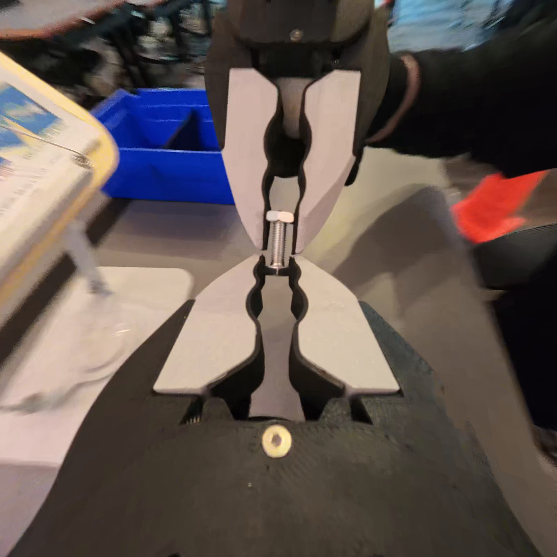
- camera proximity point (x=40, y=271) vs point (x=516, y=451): point (x=516, y=451)
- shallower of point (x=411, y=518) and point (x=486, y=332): point (x=411, y=518)
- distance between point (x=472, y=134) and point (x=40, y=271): 610 millimeters
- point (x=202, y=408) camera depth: 62 millimeters
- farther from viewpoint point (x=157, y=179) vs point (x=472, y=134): point (x=157, y=179)
